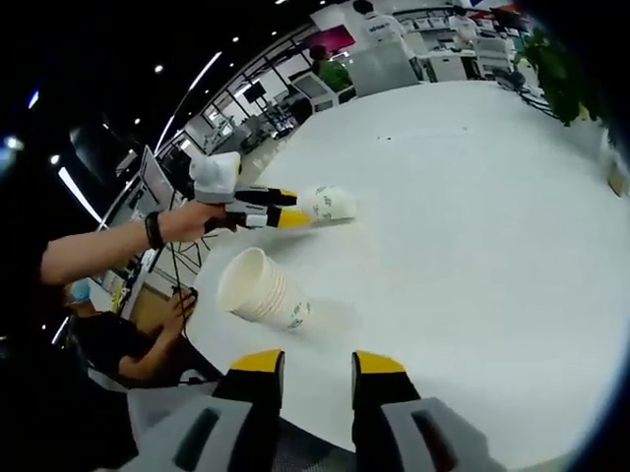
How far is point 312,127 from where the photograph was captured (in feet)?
2.789

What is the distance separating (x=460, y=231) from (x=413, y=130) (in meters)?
0.352

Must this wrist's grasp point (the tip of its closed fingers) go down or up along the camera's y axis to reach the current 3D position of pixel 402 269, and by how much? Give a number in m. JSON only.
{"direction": "up", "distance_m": 0.033}

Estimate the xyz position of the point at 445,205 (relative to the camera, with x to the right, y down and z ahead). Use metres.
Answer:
(0.196, -0.072, 0.264)

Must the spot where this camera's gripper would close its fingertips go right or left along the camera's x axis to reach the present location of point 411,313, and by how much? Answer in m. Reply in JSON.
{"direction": "right", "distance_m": 0.098}

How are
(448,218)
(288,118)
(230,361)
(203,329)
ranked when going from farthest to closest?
(288,118) → (203,329) → (230,361) → (448,218)

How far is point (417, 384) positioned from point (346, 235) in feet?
0.806

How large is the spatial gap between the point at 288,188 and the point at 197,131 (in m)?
6.146

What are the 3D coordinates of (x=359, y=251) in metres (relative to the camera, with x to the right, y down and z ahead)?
(0.065, -0.002, 0.303)

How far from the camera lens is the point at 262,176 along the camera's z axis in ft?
2.437

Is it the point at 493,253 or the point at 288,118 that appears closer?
the point at 493,253

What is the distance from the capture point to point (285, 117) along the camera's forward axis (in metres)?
4.049

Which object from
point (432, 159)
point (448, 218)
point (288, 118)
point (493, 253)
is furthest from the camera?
point (288, 118)

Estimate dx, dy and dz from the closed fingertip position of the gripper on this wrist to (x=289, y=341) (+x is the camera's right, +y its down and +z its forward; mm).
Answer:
(-48, 71, 145)

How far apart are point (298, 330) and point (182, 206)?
0.279 m

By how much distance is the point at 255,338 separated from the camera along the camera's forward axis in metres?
0.307

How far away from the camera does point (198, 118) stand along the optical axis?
4.268 metres

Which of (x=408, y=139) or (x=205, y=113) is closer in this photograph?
(x=408, y=139)

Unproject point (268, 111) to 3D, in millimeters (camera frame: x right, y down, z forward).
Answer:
(-1171, -3457, 4105)

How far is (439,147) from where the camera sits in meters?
0.338

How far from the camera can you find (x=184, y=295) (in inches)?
18.46

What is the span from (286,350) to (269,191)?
0.898 ft

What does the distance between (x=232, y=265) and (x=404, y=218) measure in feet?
0.821

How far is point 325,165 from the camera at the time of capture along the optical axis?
52.3cm

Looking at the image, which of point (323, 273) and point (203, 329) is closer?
point (323, 273)

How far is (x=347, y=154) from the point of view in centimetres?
49.9

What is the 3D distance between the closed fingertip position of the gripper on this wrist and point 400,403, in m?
0.078
